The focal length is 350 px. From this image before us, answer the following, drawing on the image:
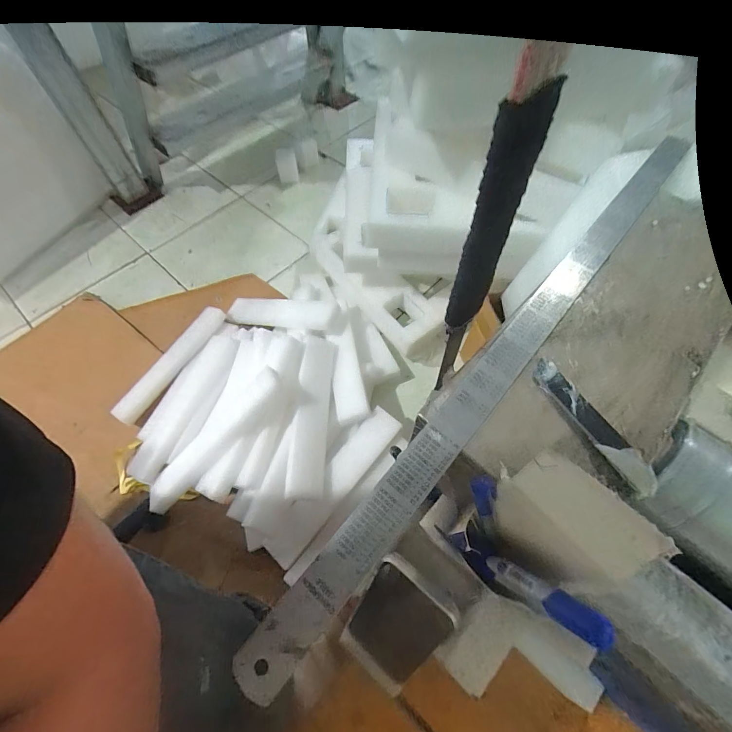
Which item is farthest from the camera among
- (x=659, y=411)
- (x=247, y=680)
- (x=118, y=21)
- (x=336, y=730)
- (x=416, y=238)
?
(x=118, y=21)

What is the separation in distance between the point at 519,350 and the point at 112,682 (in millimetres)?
325

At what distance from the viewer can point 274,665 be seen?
0.602 ft

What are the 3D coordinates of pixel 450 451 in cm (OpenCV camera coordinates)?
(5.5, 5.5, 22.9)

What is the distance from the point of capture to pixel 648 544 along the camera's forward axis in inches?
6.57

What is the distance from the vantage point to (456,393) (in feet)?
0.813

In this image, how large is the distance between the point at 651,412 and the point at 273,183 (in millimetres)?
1293

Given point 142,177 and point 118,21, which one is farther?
point 142,177

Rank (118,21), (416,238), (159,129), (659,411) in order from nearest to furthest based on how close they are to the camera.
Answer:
(659,411)
(416,238)
(118,21)
(159,129)

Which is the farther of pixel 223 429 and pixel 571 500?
pixel 223 429

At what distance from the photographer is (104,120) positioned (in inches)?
43.16

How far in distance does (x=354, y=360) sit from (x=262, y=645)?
2.307 feet

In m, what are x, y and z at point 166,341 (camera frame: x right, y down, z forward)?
(-0.592, -0.071, 1.050)

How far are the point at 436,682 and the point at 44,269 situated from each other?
159.2cm

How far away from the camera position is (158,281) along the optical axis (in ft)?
3.802

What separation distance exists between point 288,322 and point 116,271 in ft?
2.198

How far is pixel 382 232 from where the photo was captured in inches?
29.39

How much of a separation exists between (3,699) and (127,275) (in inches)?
49.88

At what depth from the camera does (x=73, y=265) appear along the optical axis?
118.9cm

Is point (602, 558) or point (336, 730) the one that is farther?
point (336, 730)

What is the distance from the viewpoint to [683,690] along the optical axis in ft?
0.747

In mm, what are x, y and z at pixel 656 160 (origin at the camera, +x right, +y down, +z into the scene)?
(311, -220, 379)

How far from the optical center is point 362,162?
0.986m
